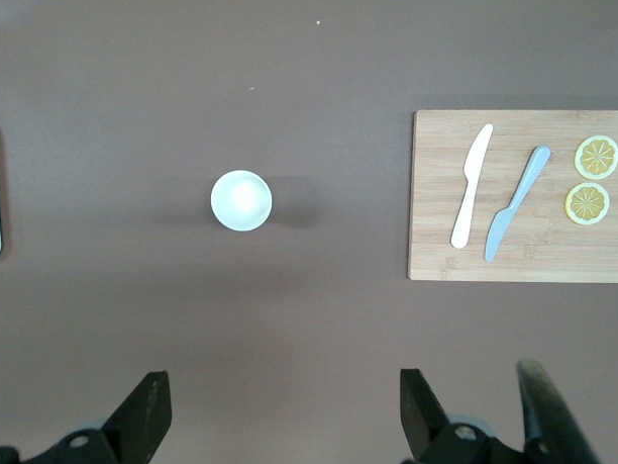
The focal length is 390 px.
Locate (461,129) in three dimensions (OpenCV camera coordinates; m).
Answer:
(0.209, -0.139, 0.530)

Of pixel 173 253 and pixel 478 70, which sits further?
pixel 173 253

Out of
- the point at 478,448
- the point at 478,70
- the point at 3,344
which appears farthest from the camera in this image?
the point at 3,344

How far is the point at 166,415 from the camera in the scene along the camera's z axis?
0.145 meters

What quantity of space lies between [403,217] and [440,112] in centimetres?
15.1

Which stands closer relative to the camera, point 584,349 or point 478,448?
point 478,448

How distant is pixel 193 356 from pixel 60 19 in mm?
522

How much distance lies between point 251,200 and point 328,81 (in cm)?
19.6

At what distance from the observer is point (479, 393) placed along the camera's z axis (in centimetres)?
58.9

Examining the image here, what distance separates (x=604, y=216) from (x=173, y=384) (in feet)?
2.231

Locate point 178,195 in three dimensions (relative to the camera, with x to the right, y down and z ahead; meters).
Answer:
(-0.191, -0.053, 0.571)

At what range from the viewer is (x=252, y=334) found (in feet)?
1.946

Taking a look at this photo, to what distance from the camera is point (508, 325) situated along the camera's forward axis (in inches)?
22.52

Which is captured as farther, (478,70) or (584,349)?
(584,349)

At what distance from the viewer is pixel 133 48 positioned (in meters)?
0.545

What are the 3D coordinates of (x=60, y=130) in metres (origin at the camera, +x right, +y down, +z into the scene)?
(-0.363, -0.147, 0.567)

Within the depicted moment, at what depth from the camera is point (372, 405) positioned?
600mm

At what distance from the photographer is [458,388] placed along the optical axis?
58.9cm

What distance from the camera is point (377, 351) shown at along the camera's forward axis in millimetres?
587

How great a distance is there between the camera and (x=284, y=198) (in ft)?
1.849

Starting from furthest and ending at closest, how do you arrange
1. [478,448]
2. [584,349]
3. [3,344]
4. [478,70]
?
[3,344] > [584,349] > [478,70] > [478,448]

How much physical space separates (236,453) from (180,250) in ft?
1.112

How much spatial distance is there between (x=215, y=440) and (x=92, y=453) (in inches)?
23.55
